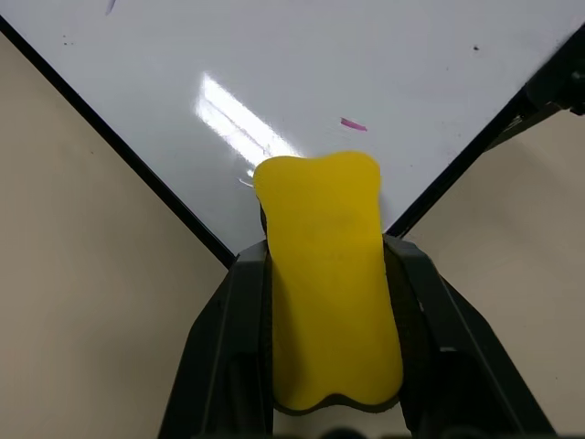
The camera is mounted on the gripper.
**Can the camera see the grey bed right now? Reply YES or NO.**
NO.

**The point at <190, 347>: less than 10 centimetres from camera? Reply YES or NO.**
YES.

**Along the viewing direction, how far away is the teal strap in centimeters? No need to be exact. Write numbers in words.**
Teal strap not visible.

**Verify: the point at <207, 71> has smaller depth from the camera than the point at <354, 160>. Reply YES or NO.**
NO.

**Determine whether the tiny red stroke is located at a distance greater than 6 centimetres from the camera. Reply YES or NO.**
YES.

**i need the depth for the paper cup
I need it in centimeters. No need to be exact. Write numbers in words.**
Not found.

